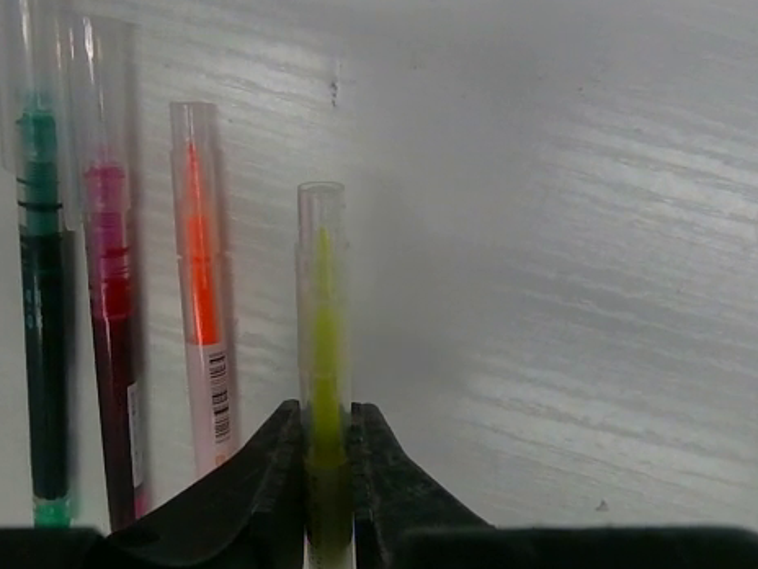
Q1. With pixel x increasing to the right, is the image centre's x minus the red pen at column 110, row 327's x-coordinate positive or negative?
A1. positive

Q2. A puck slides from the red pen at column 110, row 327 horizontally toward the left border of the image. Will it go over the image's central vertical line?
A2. no

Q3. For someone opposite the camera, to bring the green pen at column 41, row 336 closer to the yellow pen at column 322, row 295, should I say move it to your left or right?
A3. left

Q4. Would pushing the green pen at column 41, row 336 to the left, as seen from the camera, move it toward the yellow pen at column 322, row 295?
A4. no

